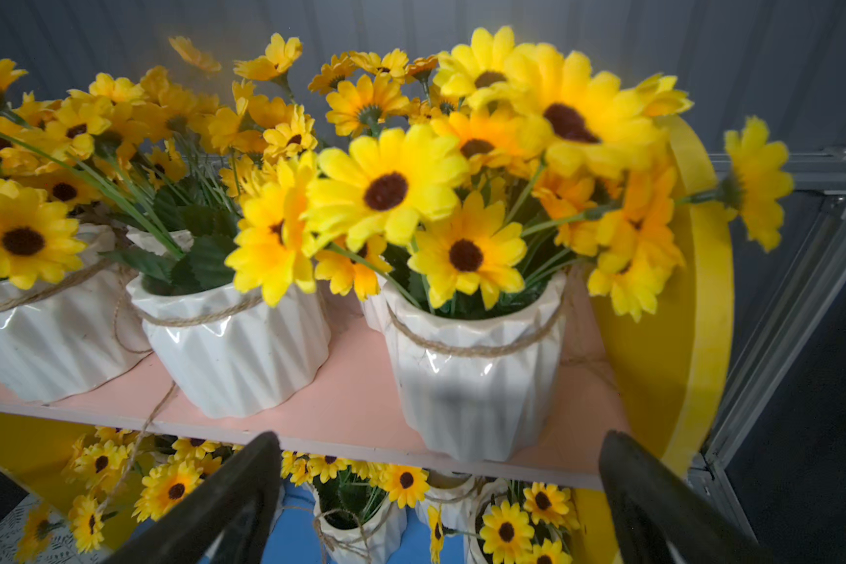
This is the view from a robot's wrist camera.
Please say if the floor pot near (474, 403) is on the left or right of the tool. I'm going with right.
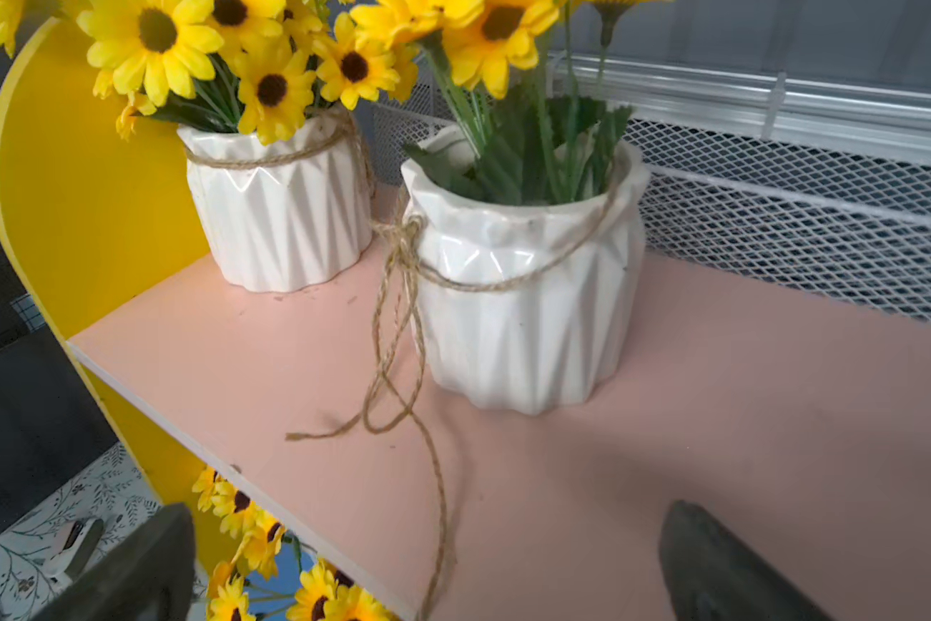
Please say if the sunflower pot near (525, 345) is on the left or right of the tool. I'm going with right.
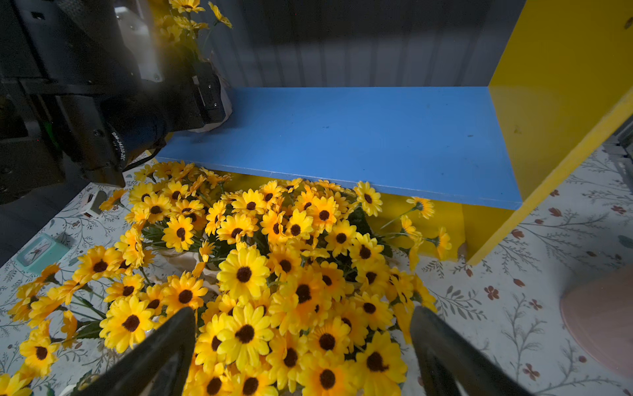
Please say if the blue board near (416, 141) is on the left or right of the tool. I'm going with right.
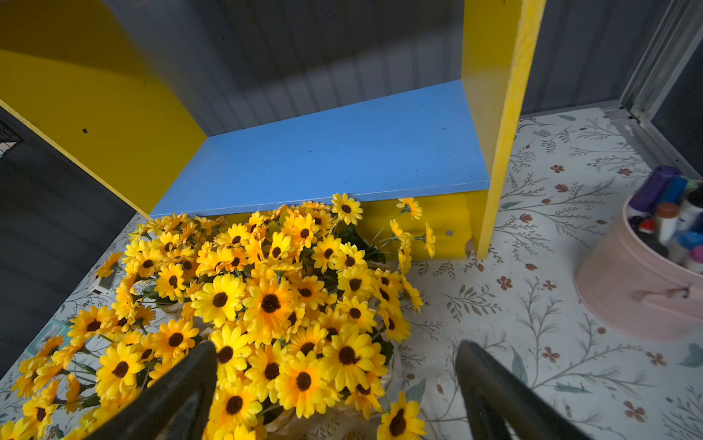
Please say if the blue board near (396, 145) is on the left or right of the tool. I'm going with right.
